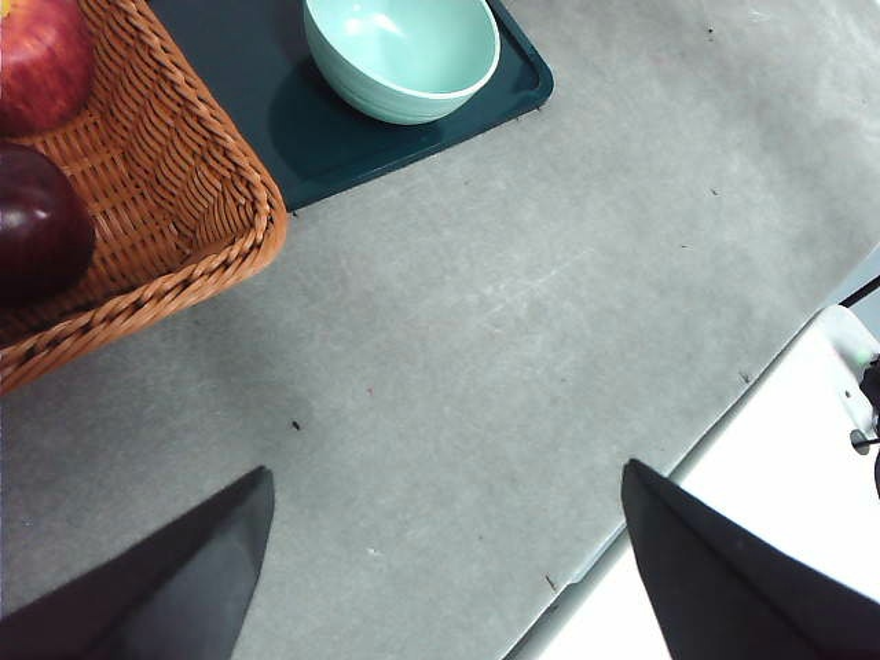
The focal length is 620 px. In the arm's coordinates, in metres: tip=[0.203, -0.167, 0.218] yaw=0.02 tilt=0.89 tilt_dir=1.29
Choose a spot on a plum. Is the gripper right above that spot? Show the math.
Plum: at (40, 227)
Spot straight below the gripper: (307, 582)
Offset right in the picture ≈ -0.124 m
Offset up in the picture ≈ 0.116 m
Picture right, in the arm's axes = (cos(yaw), sin(yaw)) = (cos(0.02), sin(0.02)) = (1.000, 0.020)
Picture up, in the arm's axes = (-sin(yaw), cos(yaw)) = (-0.020, 1.000)
Move = offset right × picture right + offset up × picture up = -0.124 × (1.000, 0.020) + 0.116 × (-0.020, 1.000) = (-0.126, 0.114) m
New position = tip + move = (0.203, -0.167) + (-0.126, 0.114) = (0.077, -0.053) m
Length of the move = √((-0.126)² + 0.114²) = 0.170 m
Lined up (within 0.02 m)? 0.170 ≥ 0.02, so no
